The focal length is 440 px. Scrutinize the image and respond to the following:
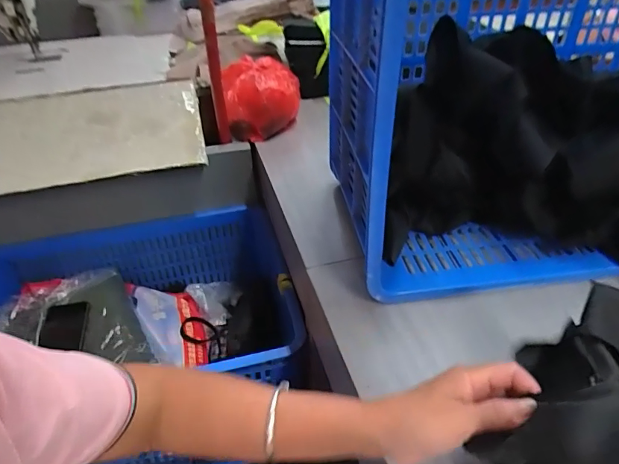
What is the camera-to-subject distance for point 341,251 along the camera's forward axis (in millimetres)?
647

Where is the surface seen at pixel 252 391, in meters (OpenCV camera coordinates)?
(-0.051, 0.142, 0.394)

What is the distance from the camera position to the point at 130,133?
3.009 ft

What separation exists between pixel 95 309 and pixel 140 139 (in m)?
0.349

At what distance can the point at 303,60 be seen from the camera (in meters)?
1.025

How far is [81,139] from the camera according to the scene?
886 millimetres

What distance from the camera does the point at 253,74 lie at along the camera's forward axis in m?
0.868

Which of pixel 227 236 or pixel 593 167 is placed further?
pixel 227 236

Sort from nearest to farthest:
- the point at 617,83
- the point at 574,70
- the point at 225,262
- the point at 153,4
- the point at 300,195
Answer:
the point at 574,70, the point at 617,83, the point at 300,195, the point at 225,262, the point at 153,4

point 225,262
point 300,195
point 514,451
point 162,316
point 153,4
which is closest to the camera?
point 514,451

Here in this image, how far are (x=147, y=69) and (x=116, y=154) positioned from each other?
51.3cm

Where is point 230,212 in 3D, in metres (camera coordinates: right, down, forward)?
(-0.168, -0.042, 0.935)

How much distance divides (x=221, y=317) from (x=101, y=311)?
0.243 m

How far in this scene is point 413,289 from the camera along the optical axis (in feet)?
1.819

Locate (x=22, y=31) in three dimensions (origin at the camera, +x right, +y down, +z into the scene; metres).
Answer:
(-0.793, -0.554, 1.223)

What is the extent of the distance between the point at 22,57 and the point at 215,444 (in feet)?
4.439

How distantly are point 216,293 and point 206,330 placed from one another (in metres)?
0.110

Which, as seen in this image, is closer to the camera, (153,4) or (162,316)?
(162,316)

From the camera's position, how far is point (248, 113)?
904 mm

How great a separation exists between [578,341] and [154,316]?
30.49 inches

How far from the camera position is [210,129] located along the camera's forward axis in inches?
48.36

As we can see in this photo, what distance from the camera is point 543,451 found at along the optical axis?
0.953 feet

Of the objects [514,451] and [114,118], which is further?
[114,118]
